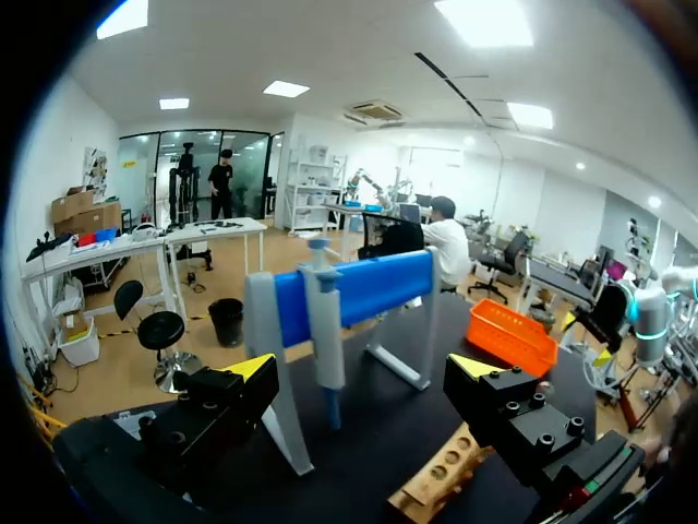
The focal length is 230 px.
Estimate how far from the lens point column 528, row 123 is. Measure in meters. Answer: 2.154 meters
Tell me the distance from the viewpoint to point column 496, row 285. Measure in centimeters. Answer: 335.1 centimeters
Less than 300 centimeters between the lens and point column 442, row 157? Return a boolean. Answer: false
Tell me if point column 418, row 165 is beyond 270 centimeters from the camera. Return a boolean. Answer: true
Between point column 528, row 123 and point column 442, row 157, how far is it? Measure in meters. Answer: 3.185 meters
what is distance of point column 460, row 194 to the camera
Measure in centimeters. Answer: 506.4 centimeters
